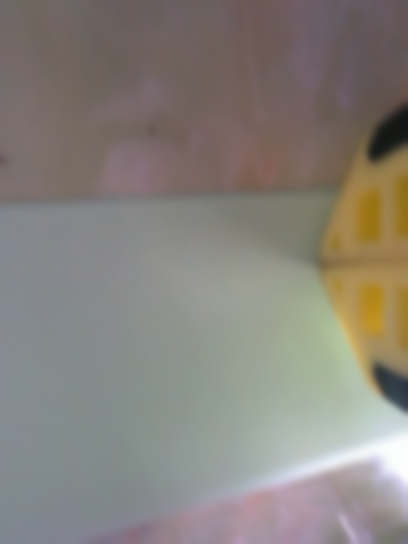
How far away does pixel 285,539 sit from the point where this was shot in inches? The photo places pixel 285,539 at a depth of 8.1 inches.
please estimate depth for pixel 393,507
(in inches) In this image, the depth of pixel 393,507 is roughly 9.3 inches.
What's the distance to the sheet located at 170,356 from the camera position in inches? The sheet located at 170,356 sits 3.7 inches from the camera.
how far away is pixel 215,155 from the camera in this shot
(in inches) In camera coordinates, pixel 215,155 has a depth of 2.8 inches.
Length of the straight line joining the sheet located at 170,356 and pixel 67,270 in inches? The distance from the sheet located at 170,356 to pixel 67,270 is 1.5 inches.
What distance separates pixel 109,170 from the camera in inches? The photo places pixel 109,170 at a depth of 2.6 inches.
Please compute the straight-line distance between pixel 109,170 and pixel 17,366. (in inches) Measured point to point, pixel 109,170 and pixel 17,366 are 2.1 inches apart.
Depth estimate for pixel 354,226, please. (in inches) As far as I can tell, pixel 354,226 is 2.8 inches from the camera.
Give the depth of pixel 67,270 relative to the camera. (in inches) The distance between the lens and pixel 67,270 is 2.9 inches.
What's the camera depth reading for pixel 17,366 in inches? The distance from the camera to pixel 17,366 is 3.2 inches.
